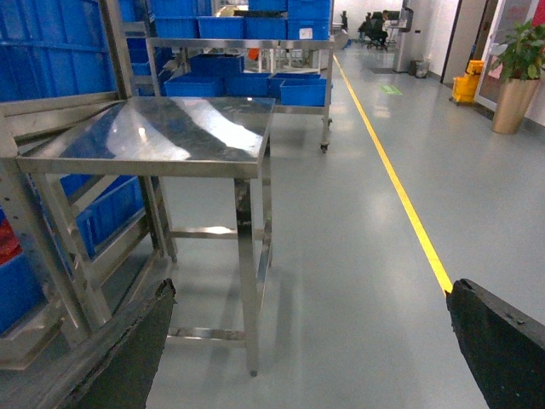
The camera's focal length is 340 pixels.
| 3D distance between the point at (462, 307) and the point at (161, 242) (cm) | 163.2 |
| the point at (214, 362) to the point at (103, 252) dist (cm) | 56.0 |
| range to the point at (143, 365) (cm) | 8.2 |
| the point at (214, 362) depth from viewpoint (cm) | 118.9 |
